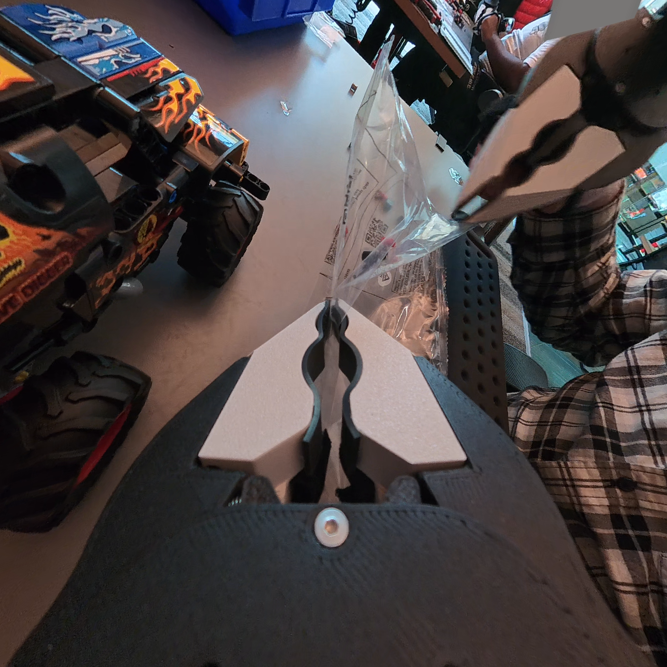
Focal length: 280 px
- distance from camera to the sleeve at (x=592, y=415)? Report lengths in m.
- 0.275 m
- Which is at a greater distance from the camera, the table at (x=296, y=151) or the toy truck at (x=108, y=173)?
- The table
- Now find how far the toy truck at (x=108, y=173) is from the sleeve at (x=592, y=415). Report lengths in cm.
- 39.7 cm
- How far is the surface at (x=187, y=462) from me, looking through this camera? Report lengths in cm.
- 6.4 cm
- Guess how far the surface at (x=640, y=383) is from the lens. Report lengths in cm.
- 27.3 cm
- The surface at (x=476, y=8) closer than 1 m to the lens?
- Nope
